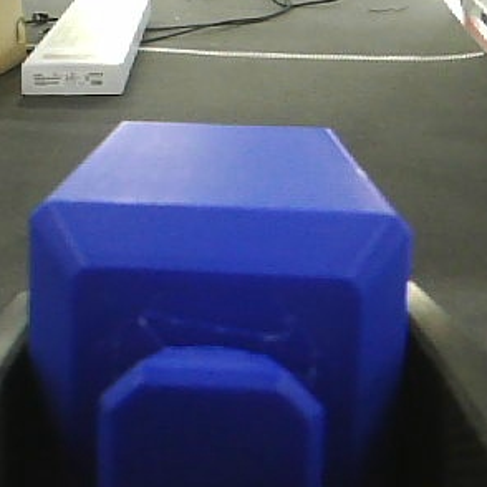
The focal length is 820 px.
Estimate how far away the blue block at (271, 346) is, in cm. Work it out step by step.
Physical span: about 4.5 cm
Edges: (29, 341), (405, 349)
Span in pixels = sqrt((405 - 29)^2 + (349 - 341)^2) = 376 px
Depth = focal length * physical span / span in pixels = 820 * 4.5 / 376 = 9.8 cm
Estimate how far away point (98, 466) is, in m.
0.091
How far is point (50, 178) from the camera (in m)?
0.851
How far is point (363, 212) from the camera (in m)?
0.096
